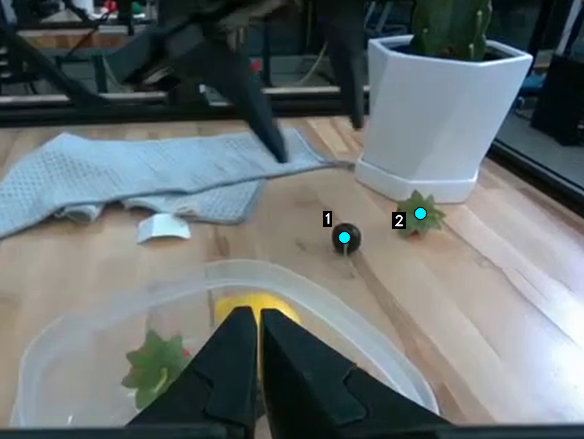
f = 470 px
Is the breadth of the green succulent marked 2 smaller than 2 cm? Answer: No.
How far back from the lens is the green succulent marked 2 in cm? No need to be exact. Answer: 40
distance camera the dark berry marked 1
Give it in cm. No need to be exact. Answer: 39
